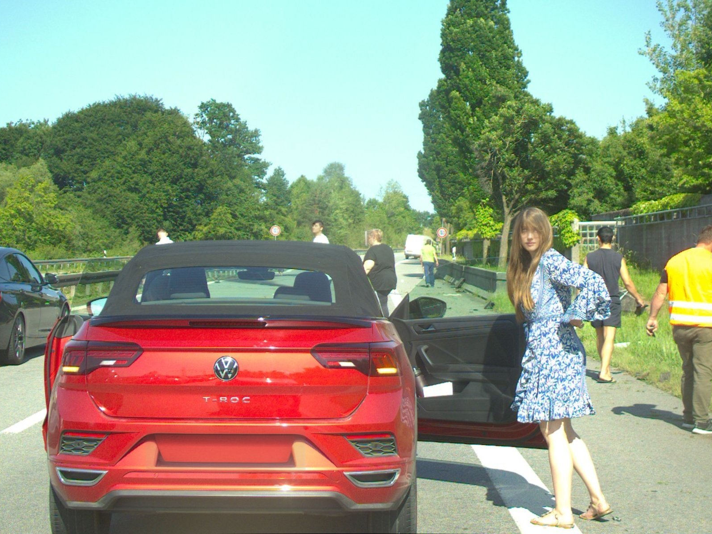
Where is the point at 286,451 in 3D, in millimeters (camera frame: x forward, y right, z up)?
(6976, -317, -837)

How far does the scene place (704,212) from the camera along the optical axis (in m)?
36.3

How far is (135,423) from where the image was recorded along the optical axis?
6848 millimetres

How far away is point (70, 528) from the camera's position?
23.2 ft

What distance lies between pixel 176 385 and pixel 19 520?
6.59 ft

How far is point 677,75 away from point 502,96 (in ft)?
64.6

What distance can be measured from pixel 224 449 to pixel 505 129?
5733 centimetres

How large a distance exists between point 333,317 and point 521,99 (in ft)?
160

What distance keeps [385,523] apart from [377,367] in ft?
2.76

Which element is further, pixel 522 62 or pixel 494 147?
pixel 522 62

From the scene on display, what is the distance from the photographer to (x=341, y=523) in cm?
742

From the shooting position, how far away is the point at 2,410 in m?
13.7

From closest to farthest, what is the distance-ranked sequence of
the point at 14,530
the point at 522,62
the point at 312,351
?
1. the point at 312,351
2. the point at 14,530
3. the point at 522,62

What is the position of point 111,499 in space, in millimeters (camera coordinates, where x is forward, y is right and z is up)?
(6818, -1097, -1032)

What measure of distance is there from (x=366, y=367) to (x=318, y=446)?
42cm

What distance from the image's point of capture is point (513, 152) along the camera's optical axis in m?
53.8

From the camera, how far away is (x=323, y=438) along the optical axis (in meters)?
6.78

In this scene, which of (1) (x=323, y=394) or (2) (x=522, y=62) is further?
(2) (x=522, y=62)

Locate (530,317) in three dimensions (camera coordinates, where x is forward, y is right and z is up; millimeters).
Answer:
(8147, 931, -271)

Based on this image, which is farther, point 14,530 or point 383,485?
point 14,530

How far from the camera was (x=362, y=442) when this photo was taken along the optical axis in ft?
22.3

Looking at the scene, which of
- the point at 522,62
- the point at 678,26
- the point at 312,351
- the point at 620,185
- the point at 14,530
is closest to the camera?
the point at 312,351

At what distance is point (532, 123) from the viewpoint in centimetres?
5369
